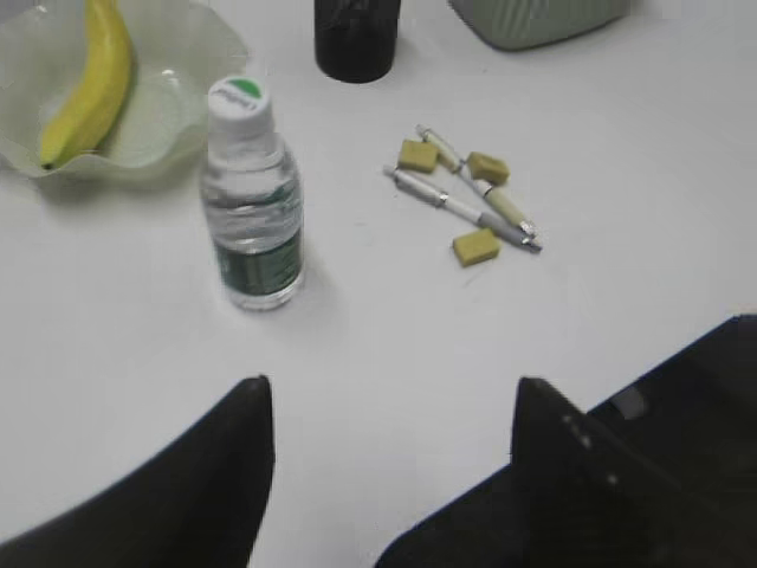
whats the distance gripper tips -> the bottle
Use cm. Number only.
21.9
